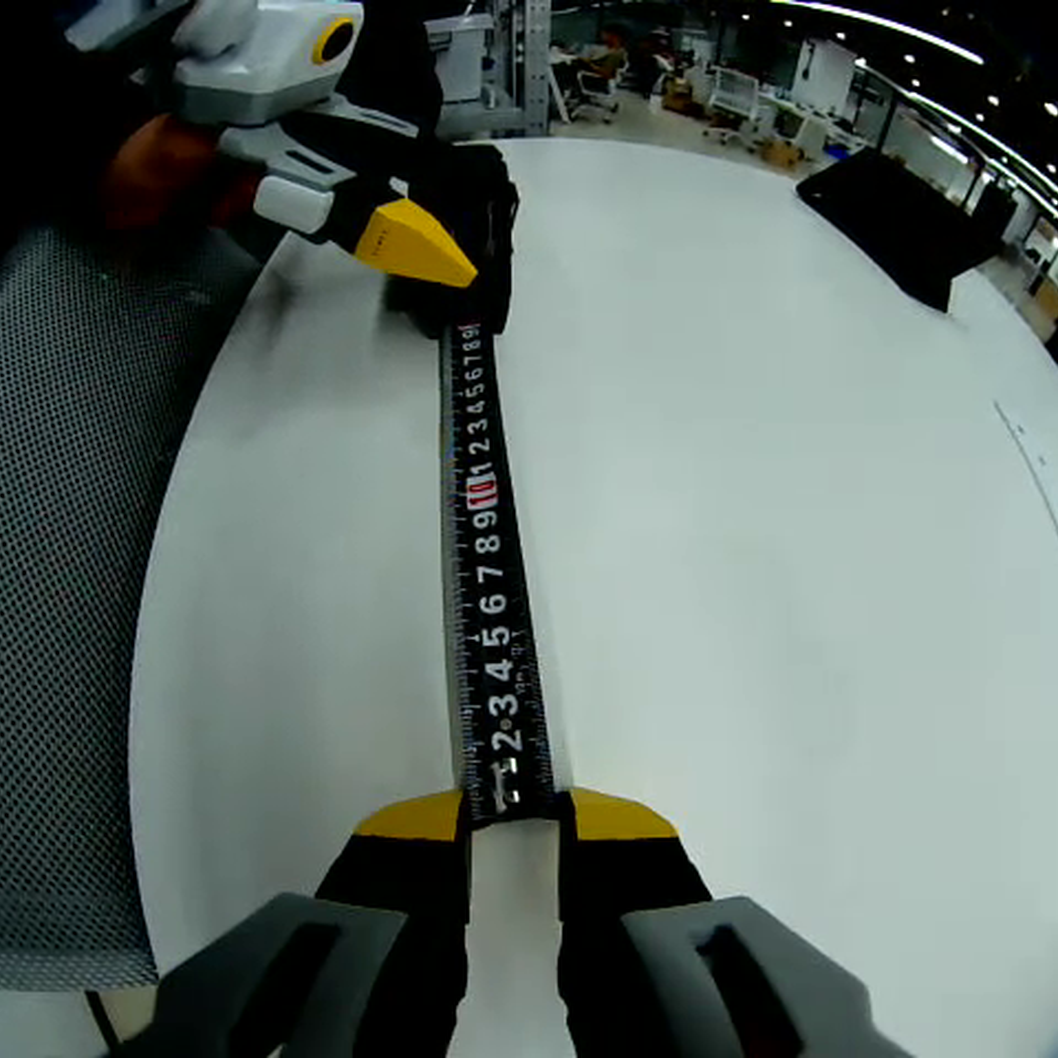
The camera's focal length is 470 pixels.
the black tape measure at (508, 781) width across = 2.3 centimetres
